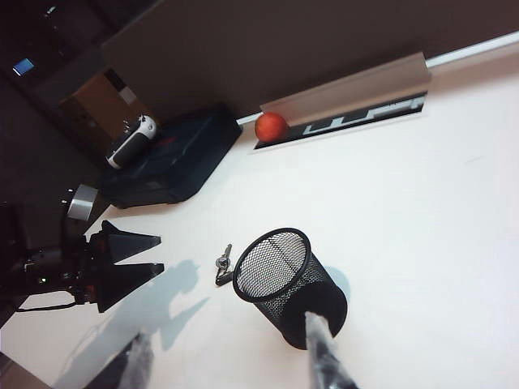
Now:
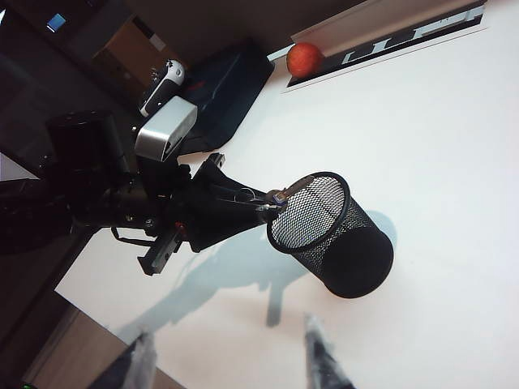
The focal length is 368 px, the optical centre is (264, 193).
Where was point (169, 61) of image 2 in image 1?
[142, 116]
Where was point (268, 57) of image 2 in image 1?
[238, 121]
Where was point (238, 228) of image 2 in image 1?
moved
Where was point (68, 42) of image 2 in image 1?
[35, 87]
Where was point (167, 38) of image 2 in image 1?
[141, 94]
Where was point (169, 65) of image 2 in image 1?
[142, 120]
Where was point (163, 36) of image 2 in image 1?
[137, 91]
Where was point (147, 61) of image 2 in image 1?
[115, 112]
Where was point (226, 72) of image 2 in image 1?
[198, 131]
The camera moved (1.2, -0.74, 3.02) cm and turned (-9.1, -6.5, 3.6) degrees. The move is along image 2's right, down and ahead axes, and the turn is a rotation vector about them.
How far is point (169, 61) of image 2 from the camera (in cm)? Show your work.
In image 1: (142, 116)
Lens distortion: small
Without the rotation = (142, 116) rotated by (9.1, 6.5, -3.6) degrees = (176, 63)
Shift in x = 176 - 169 = 7 px, too small to triangulate
Depth ≈ 92.0 cm
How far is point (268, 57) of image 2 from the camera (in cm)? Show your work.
In image 1: (238, 121)
Lens distortion: small
Without the rotation = (238, 121) rotated by (9.1, 6.5, -3.6) degrees = (273, 59)
Shift in x = 273 - 268 = 5 px, too small to triangulate
Depth ≈ 90.9 cm
